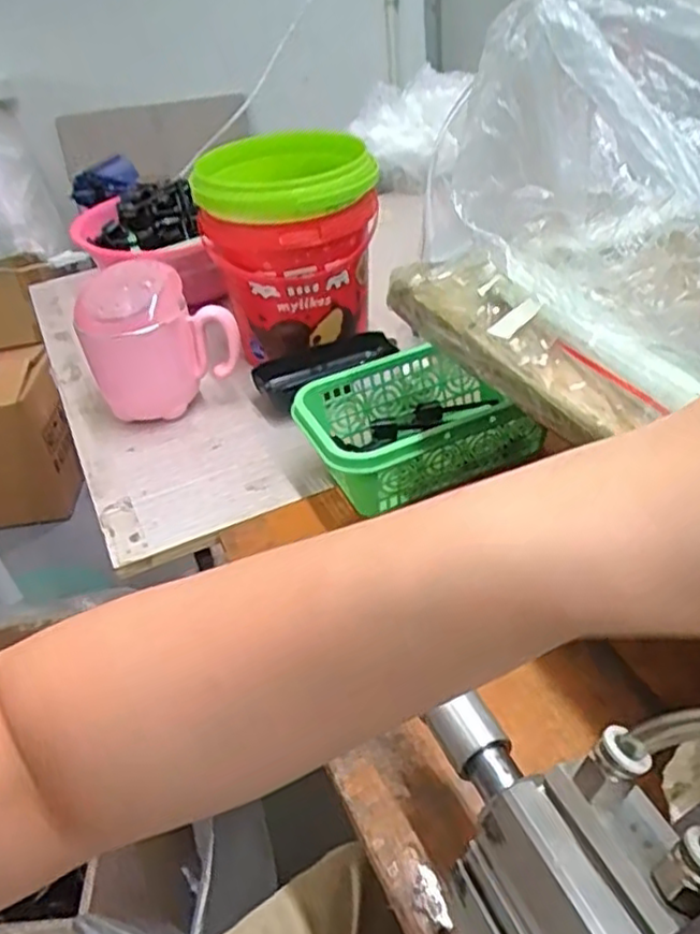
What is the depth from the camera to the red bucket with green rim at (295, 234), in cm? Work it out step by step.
Opposite edges: (278, 132), (278, 358)
Actual size across the line of sight: about 17.8 cm
Apparent size = 358 - 132 = 226 px
Focal length: about 730 px
Distance from the camera = focal length * actual size / apparent size = 730 * 17.8 / 226 = 57.5 cm
